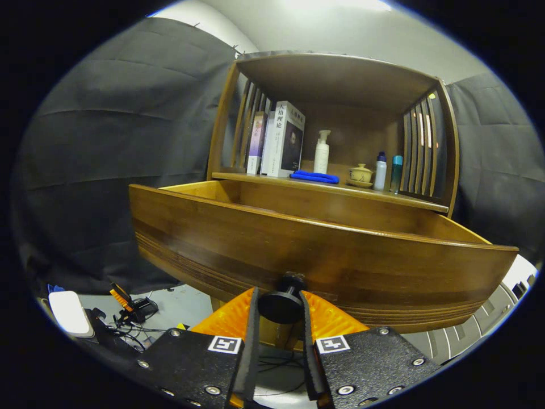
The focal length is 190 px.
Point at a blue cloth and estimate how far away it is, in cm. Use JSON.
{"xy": [304, 174], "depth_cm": 55.1}
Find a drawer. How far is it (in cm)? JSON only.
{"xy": [389, 260], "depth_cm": 12.4}
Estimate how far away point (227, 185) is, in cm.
44.0
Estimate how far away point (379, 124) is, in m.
0.56
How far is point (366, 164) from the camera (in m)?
0.61
